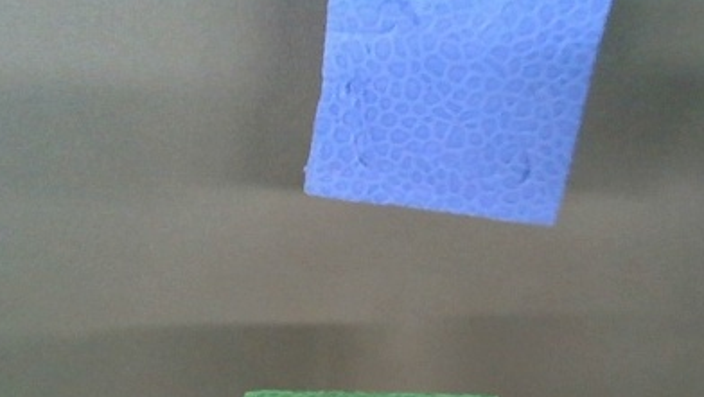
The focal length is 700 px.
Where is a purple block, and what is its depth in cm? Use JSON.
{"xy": [464, 26], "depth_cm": 14.1}
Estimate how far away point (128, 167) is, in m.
0.21
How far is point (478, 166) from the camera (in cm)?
15.3
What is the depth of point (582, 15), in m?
0.14
